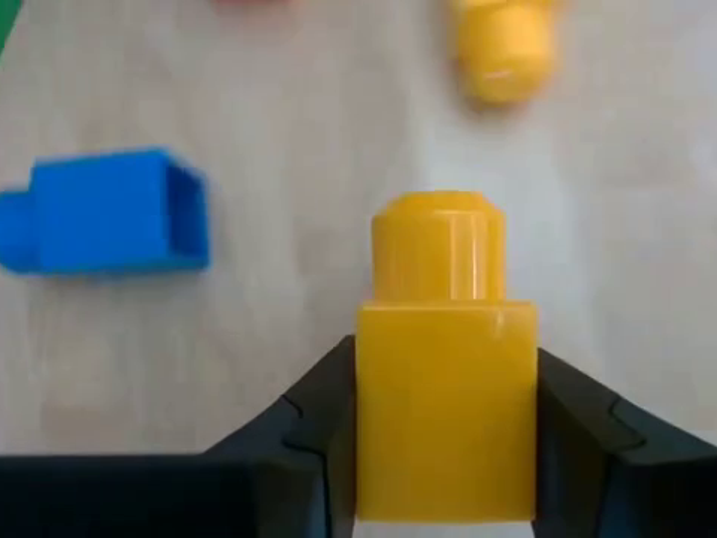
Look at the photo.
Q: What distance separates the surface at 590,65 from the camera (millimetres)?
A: The distance between the lens and the surface at 590,65 is 165 mm.
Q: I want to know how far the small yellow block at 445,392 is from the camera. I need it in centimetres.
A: In camera coordinates, the small yellow block at 445,392 has a depth of 8.1 cm.
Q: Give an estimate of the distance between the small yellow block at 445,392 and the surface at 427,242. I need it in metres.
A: The small yellow block at 445,392 and the surface at 427,242 are 0.027 m apart.
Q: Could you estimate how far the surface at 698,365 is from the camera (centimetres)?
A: From where the picture was taken, the surface at 698,365 is about 15.1 cm away.
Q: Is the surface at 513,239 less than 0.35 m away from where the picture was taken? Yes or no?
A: Yes
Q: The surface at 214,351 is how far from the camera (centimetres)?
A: In camera coordinates, the surface at 214,351 has a depth of 16.5 cm.
